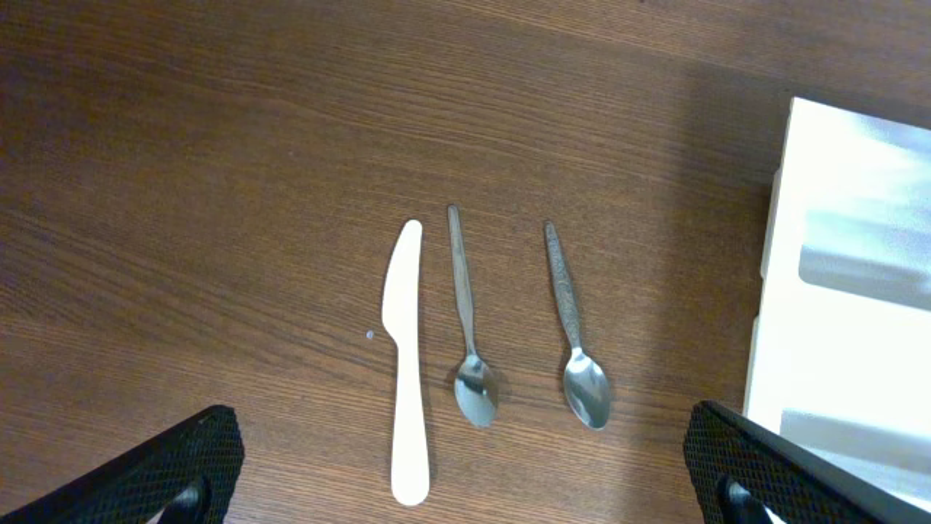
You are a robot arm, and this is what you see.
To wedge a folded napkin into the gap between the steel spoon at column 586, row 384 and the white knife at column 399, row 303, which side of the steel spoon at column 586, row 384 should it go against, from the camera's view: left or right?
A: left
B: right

A

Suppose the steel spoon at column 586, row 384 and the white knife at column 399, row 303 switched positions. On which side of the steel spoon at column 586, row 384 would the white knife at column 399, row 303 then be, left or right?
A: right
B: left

A

